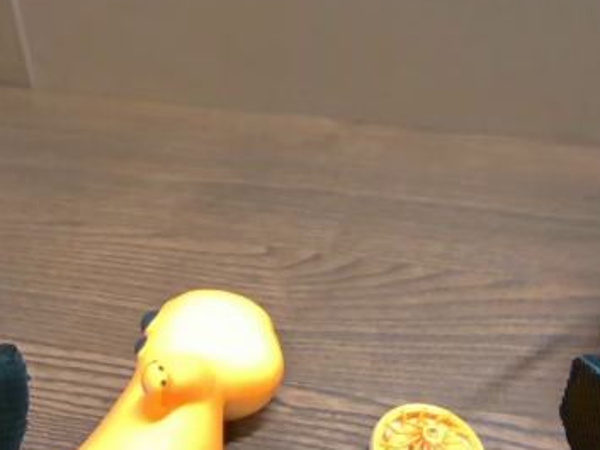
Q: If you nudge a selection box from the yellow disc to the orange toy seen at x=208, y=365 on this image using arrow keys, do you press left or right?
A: left
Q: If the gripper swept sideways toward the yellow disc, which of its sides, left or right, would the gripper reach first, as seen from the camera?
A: left
